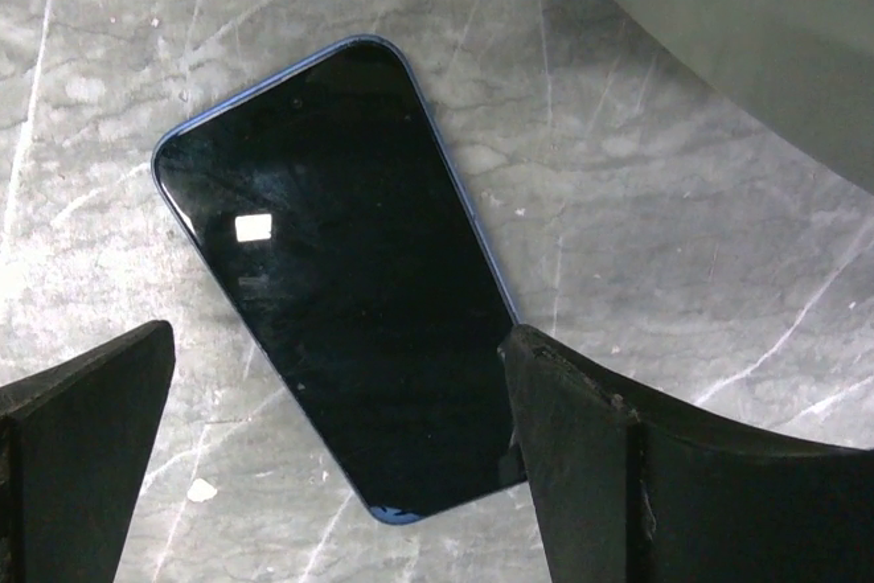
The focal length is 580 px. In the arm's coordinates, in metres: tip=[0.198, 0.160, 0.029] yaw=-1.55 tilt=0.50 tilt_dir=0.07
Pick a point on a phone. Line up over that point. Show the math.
Phone: at (307, 179)
Where the gripper would land: (344, 302)
Offset right in the image ≈ -0.009 m
Offset up in the image ≈ 0.036 m
Image right, in the arm's axes = (cos(yaw), sin(yaw)) = (cos(-1.55), sin(-1.55)) = (0.021, -1.000)
Image up, in the arm's axes = (-sin(yaw), cos(yaw)) = (1.000, 0.021)
Move = offset right * image right + offset up * image up = -0.009 * (0.021, -1.000) + 0.036 * (1.000, 0.021) = (0.036, 0.010) m
New position = tip + move = (0.198, 0.160) + (0.036, 0.010) = (0.234, 0.170) m
Distance to move = sqrt(0.036^2 + 0.010^2) = 0.037 m
Lined up to begin with (within 0.02 m)? 0.037 >= 0.02, so no
